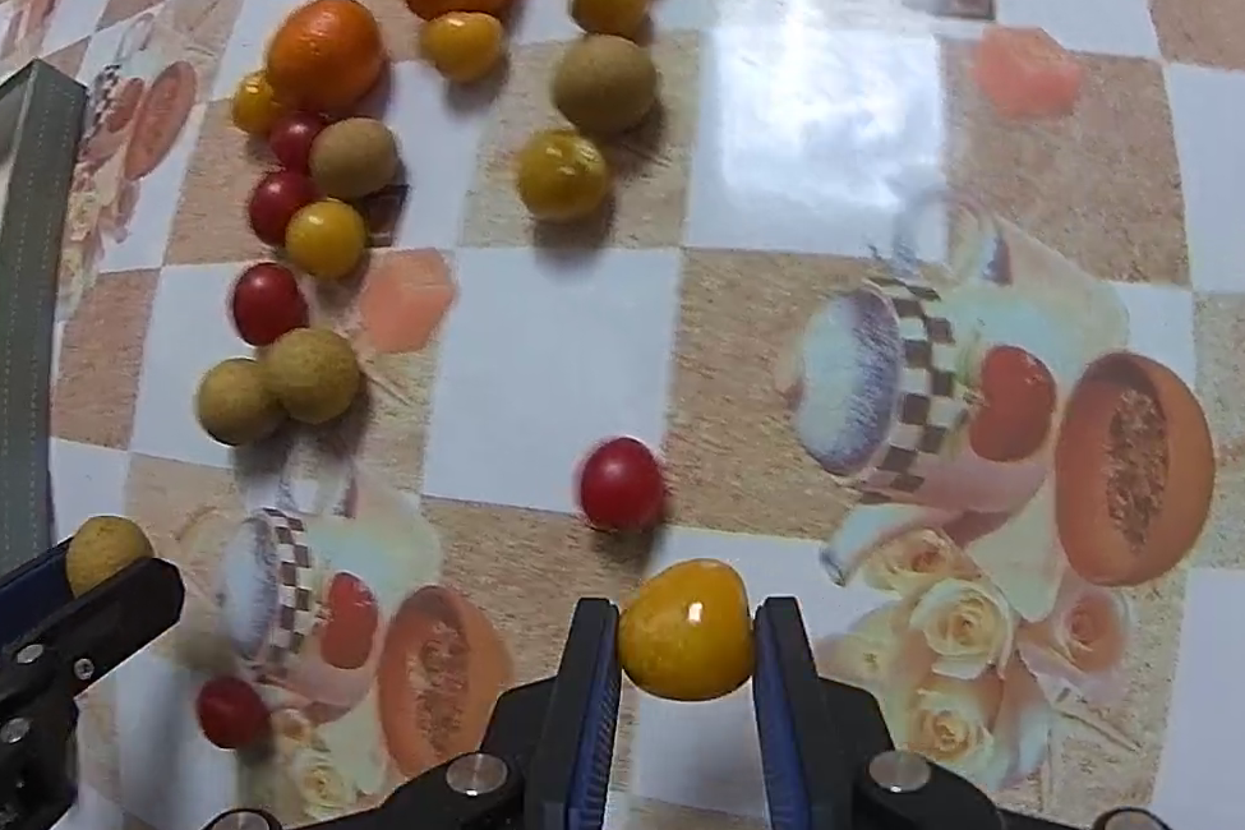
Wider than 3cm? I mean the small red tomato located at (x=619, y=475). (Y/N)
N
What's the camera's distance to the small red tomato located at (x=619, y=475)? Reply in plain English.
16.8cm.
